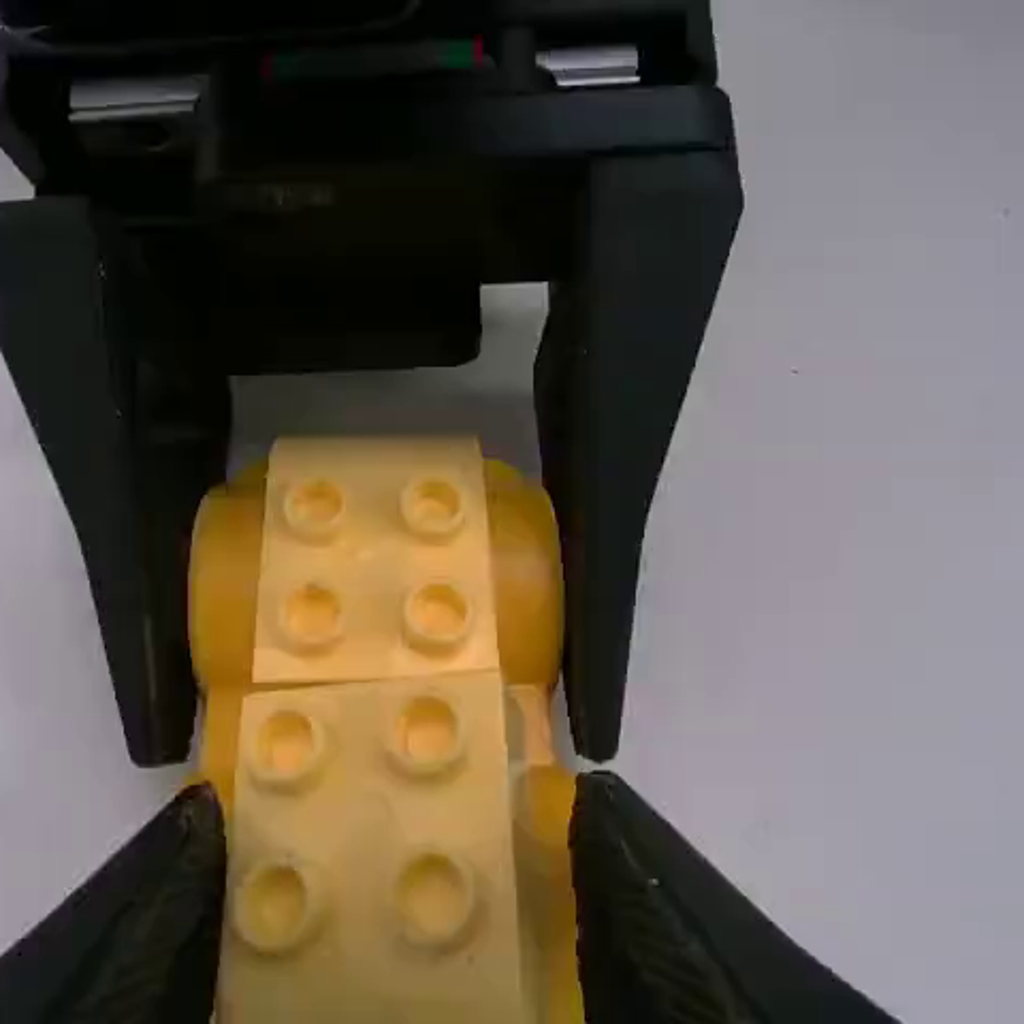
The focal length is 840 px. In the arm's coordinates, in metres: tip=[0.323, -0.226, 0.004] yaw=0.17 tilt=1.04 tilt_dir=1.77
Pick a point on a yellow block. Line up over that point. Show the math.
Yellow block: pixel (374, 801)
Where the gripper would land: (402, 822)
Gap right in the image ≈ -0.003 m
Gap up in the image ≈ 0.001 m
Image right, in the arm's axes = (cos(yaw), sin(yaw)) = (cos(0.17), sin(0.17)) = (0.986, 0.169)
Image up, in the arm's axes = (-sin(yaw), cos(yaw)) = (-0.169, 0.986)
Move = gap right × image right + gap up × image up = -0.003 × (0.986, 0.169) + 0.001 × (-0.169, 0.986) = (-0.003, 0.000) m
Goal = tip + move = (0.323, -0.226) + (-0.003, 0.000) = (0.320, -0.226) m
Distance to move = √((-0.003)² + 0.000²) = 0.003 m
Lined up to begin with (within 0.02 m)? 0.003 < 0.02, so yes
